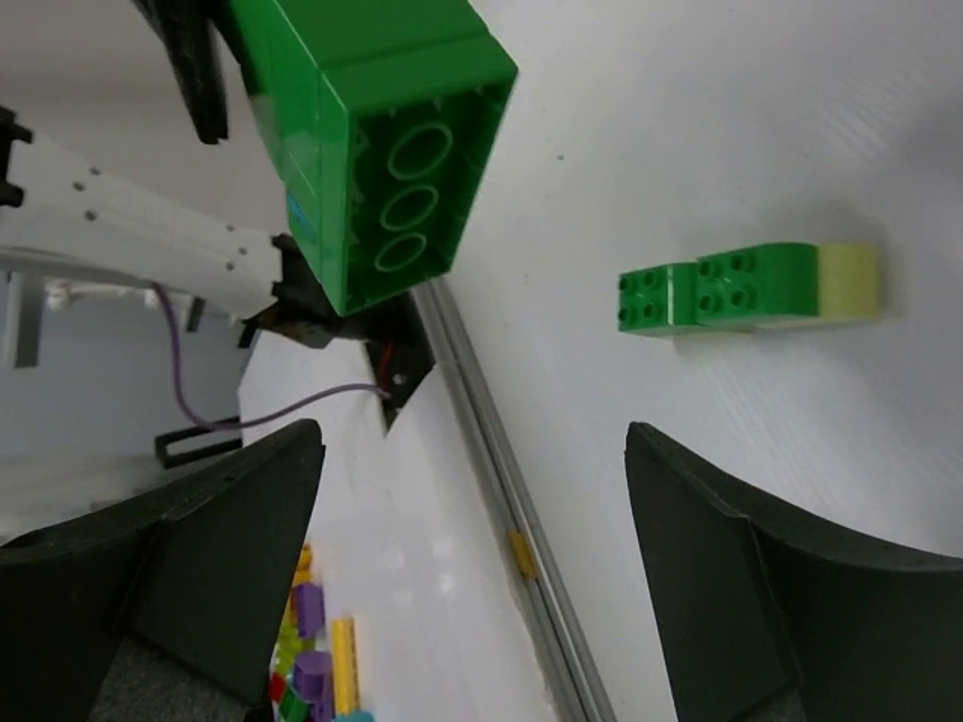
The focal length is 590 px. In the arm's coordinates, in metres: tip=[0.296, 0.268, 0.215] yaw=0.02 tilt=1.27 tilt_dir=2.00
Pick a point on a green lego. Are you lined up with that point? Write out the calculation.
Green lego: at (379, 97)
Spot straight below the gripper: (830, 451)
Error right in the image ≈ 0.050 m (measured in the arm's xy plane; from this camera angle, the point appears left of the landing spot)
Error up in the image ≈ 0.044 m
Image right, in the arm's axes = (cos(yaw), sin(yaw)) = (cos(0.02), sin(0.02)) = (1.000, 0.020)
Image up, in the arm's axes = (-sin(yaw), cos(yaw)) = (-0.020, 1.000)
Move = error right × image right + error up × image up = 0.050 × (1.000, 0.020) + 0.044 × (-0.020, 1.000) = (0.049, 0.045) m
New position = tip + move = (0.296, 0.268) + (0.049, 0.045) = (0.345, 0.313) m
Distance to move = √(0.049² + 0.045²) = 0.067 m
Lined up (within 0.02 m)? 0.067 ≥ 0.02, so no
